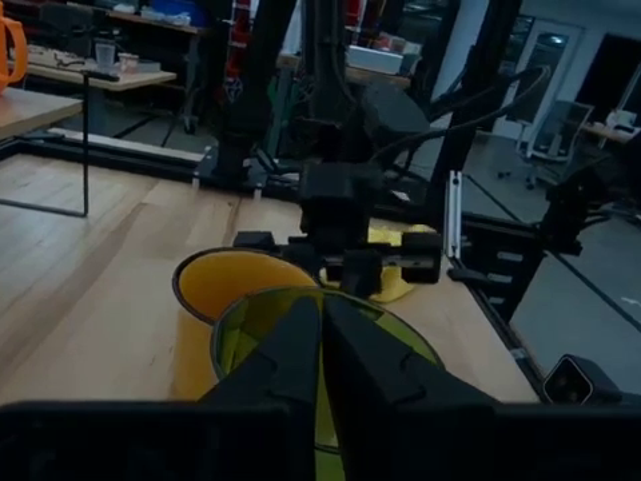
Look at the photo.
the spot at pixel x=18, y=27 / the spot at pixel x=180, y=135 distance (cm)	330
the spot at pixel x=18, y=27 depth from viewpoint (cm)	42
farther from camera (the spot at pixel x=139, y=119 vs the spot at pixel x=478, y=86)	spot at pixel x=139, y=119
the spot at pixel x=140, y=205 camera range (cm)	62
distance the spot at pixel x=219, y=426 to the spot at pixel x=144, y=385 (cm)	34
